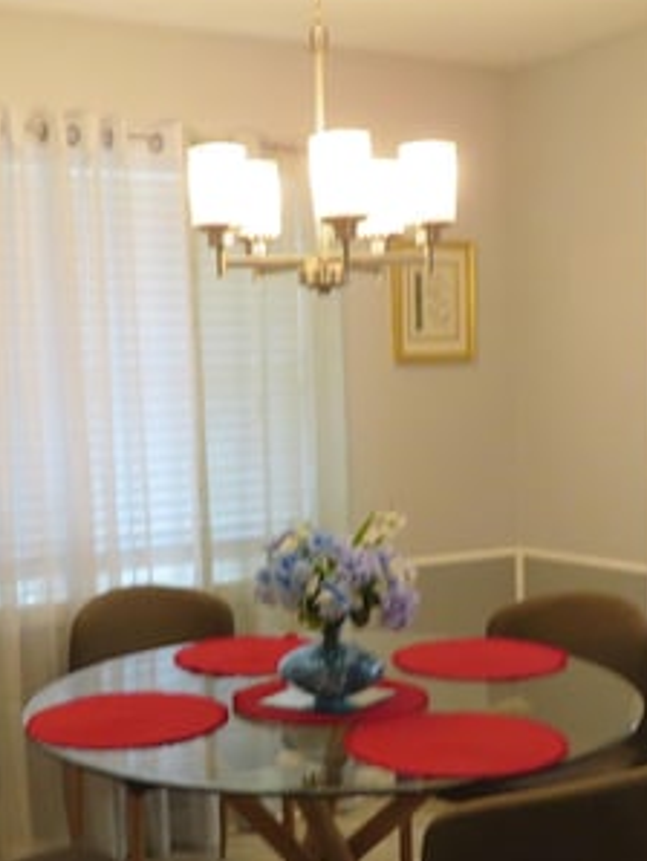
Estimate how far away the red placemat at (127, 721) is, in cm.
246.3
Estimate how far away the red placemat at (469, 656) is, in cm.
287.3
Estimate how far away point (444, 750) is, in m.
2.279
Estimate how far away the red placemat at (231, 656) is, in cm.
295.1
